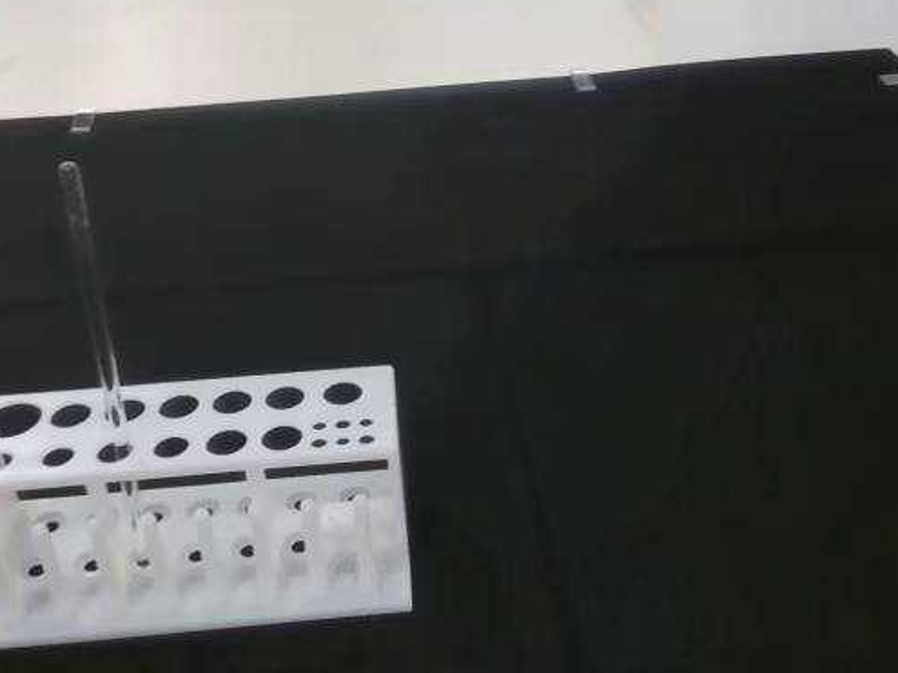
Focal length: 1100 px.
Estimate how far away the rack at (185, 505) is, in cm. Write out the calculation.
Actual size ~ 13.3 cm
Edges: (164, 384), (186, 631)
Size in pixels = sqrt((186 - 164)**2 + (631 - 384)**2) = 248 px
Depth = focal length * actual size / size in pixels = 1100 * 13.3 / 248 = 59.0 cm
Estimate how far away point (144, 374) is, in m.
0.769
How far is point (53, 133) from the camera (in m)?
1.078
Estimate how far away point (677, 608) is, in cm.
59.2
